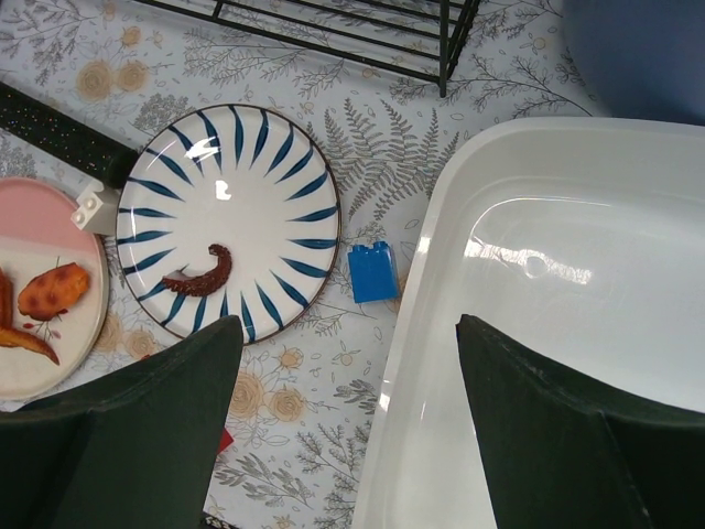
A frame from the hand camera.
Q1. Depth estimate for the spot at (561, 482), please. Round it.
A1. Approximately 0.08 m

Q2. From where this photo was taken, how far away is the spot at (131, 294)? Round it.
A2. Approximately 0.39 m

Q3. Estimate, in the real 3D scene, the distance from the spot at (234, 229) to the spot at (408, 379). Round it.
A3. Approximately 0.19 m

Q4. Which of the spot at (598, 347) or the spot at (54, 239) is the shorter distance from the camera?
A4. The spot at (598, 347)

